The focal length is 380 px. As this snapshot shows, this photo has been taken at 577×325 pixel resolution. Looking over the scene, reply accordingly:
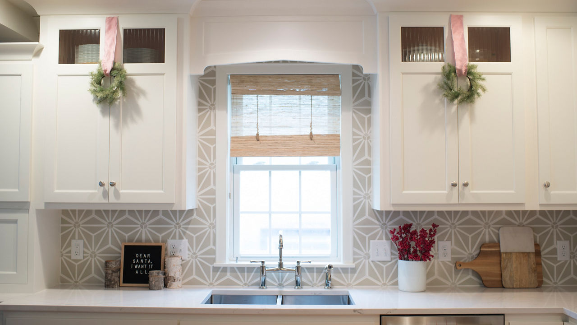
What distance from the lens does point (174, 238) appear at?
2.39 metres

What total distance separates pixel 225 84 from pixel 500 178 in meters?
1.69

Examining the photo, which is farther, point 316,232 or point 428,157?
point 316,232

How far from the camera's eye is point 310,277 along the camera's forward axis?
2.36m

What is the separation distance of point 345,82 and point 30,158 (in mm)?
1869

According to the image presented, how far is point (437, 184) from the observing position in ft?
6.75

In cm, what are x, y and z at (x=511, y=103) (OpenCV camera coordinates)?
(121, -32, 206)

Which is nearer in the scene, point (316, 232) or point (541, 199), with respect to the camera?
point (541, 199)

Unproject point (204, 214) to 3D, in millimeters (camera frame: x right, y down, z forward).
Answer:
(-525, 327, 2396)

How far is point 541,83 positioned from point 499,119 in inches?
12.3

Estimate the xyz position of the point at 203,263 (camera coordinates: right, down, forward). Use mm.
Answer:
(-527, 628, 2379)

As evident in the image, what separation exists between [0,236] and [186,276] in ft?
3.42

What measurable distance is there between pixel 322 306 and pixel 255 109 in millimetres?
1252

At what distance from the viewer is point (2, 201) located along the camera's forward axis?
6.91 feet

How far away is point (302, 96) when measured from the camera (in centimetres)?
245

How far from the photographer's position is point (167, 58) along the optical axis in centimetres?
211

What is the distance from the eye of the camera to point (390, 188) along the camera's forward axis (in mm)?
2080

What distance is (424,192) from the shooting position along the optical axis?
206cm

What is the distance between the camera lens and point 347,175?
7.81 ft

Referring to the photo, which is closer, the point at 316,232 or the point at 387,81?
the point at 387,81

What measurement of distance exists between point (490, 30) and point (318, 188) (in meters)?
1.34
